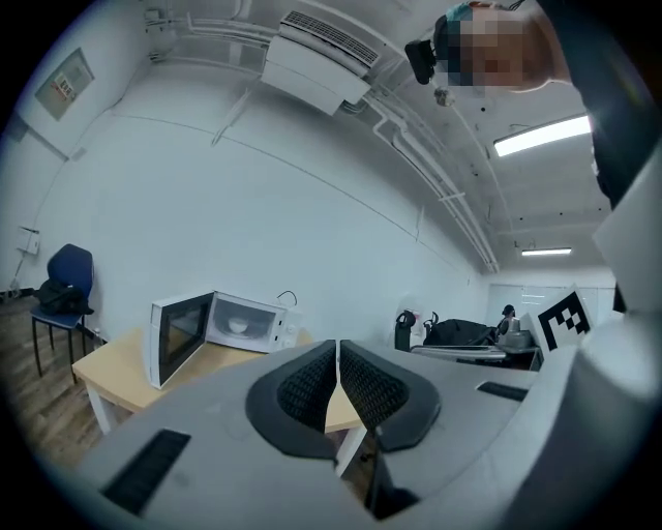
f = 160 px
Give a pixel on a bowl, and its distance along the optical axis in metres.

(x=239, y=323), 0.635 m

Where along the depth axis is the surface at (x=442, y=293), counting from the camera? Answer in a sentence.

I'd say 2.318 m.

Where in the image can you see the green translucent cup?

I can't tell, because I don't see any green translucent cup.

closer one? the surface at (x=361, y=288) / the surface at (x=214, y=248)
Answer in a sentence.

The surface at (x=214, y=248) is closer.

